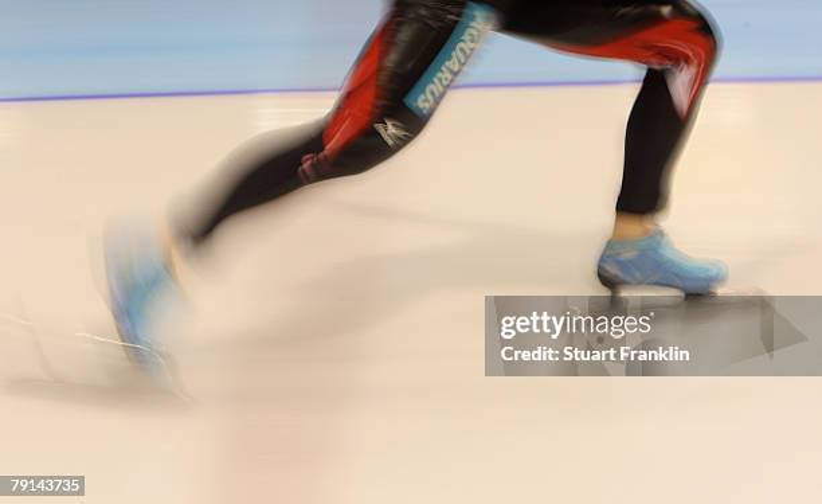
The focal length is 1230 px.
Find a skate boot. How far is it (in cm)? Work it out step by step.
Pixel: (141, 296)
Opposite edges: (129, 226), (156, 381)
Apparent size = √((156 − 129)² + (381 − 226)²) = 157 px
Real size ≈ 29.0 cm
Depth = focal length × real size ÷ apparent size = 1230 × 29.0 ÷ 157 = 227.2 cm
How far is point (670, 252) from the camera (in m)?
2.344
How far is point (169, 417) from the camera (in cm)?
224.5
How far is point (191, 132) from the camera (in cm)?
264.0
